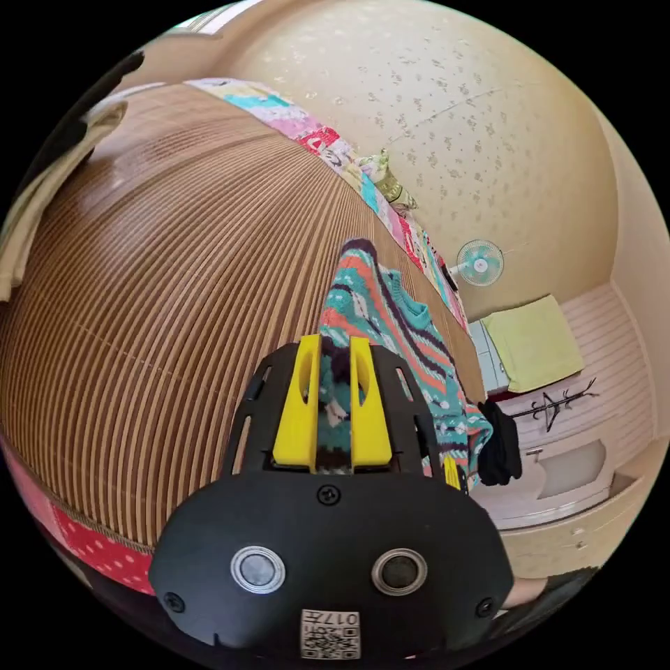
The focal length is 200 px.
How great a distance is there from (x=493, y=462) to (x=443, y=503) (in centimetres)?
116.4

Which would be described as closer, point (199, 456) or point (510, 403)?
point (199, 456)

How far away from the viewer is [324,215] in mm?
446

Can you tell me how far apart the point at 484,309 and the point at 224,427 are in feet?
10.113

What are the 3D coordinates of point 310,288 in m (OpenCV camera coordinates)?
(-0.045, -0.090, 0.325)

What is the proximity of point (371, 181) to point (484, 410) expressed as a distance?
160.9 centimetres

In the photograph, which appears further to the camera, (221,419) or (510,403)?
(510,403)

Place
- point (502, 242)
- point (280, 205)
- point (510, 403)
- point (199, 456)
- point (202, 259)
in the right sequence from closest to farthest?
point (199, 456), point (202, 259), point (280, 205), point (502, 242), point (510, 403)

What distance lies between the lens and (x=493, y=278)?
1410mm

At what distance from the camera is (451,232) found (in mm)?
1542

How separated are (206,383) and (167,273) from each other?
0.133 m

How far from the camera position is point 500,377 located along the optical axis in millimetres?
1910

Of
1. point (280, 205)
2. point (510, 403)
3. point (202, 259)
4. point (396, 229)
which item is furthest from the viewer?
point (510, 403)

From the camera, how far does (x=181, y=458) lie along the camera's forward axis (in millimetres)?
129

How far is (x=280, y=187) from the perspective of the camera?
0.352 m

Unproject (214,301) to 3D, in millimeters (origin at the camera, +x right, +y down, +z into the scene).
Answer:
(-143, -47, 202)

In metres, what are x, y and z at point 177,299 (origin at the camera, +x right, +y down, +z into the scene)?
(-0.173, -0.047, 0.170)

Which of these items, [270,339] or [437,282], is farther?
[437,282]

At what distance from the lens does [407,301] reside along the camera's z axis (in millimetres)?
619

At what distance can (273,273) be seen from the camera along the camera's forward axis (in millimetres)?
281

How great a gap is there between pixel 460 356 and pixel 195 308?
117.4 cm

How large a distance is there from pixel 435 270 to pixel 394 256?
82.0 centimetres

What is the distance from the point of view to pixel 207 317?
0.192 m
